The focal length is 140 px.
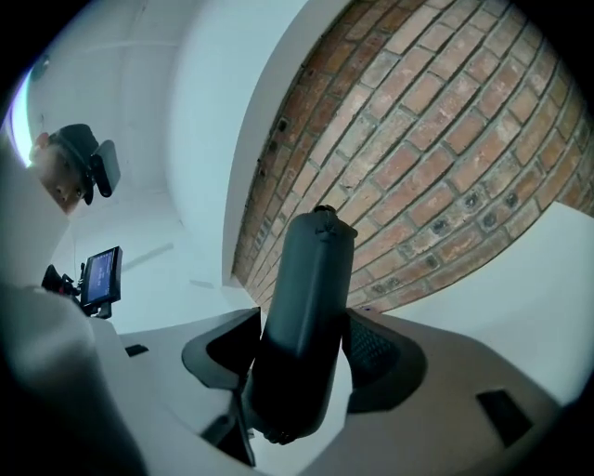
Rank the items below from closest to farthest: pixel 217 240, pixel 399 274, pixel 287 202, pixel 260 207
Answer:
pixel 399 274, pixel 287 202, pixel 260 207, pixel 217 240

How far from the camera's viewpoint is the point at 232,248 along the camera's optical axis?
0.779 meters

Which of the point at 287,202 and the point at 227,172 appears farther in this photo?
the point at 287,202

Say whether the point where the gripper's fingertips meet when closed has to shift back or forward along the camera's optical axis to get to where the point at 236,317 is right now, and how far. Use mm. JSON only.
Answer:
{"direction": "back", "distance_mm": 36}

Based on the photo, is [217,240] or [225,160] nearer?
[225,160]

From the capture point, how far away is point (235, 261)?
3.399ft

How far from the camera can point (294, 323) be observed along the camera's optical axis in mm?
71

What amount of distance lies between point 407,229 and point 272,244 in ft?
1.683

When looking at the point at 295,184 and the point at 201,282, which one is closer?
the point at 295,184

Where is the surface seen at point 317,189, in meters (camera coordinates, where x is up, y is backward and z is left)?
(0.147, -0.388, -0.051)

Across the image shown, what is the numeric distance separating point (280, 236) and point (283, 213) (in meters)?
0.105

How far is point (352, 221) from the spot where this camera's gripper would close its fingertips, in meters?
0.312

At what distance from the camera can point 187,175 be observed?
61.4cm

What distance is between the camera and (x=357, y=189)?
0.320 metres

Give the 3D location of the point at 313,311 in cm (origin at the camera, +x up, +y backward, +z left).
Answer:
(-3.9, -7.2, -0.7)

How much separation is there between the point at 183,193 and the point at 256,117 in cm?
86.7

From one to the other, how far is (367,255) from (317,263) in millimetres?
342

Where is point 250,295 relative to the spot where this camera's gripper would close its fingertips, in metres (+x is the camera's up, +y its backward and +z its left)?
(-0.427, -1.039, 0.431)

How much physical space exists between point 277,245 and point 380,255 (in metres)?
0.406

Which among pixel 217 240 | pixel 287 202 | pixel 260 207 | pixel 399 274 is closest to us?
pixel 399 274

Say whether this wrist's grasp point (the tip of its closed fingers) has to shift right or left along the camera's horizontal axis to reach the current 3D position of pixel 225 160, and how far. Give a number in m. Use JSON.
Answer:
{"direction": "left", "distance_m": 0.221}

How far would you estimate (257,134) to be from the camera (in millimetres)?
335

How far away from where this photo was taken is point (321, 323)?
0.235 feet

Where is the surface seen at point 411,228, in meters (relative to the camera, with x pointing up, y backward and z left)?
(0.028, -0.273, -0.257)

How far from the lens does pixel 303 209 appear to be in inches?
17.67

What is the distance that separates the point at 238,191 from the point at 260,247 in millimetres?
317

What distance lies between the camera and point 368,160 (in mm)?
278
